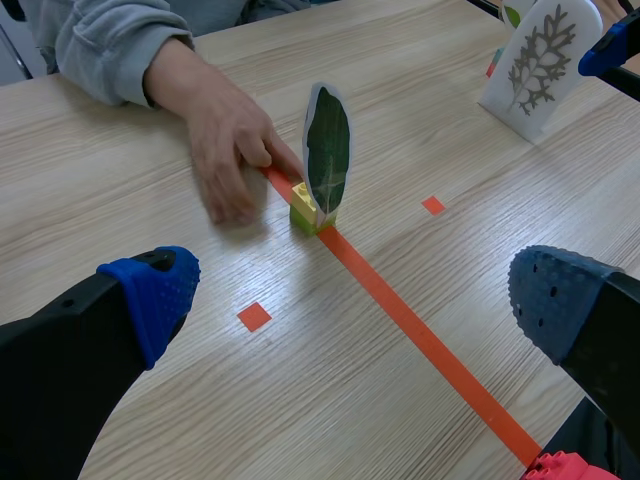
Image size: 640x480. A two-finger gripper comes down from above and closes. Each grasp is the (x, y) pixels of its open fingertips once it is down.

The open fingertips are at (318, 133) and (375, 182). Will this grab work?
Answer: No

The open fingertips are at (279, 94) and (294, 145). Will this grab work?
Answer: No

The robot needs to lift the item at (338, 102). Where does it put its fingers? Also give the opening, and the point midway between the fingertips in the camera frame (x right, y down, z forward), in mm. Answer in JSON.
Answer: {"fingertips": [[287, 112], [360, 134]], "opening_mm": 55, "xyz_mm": [0, -90, 282]}

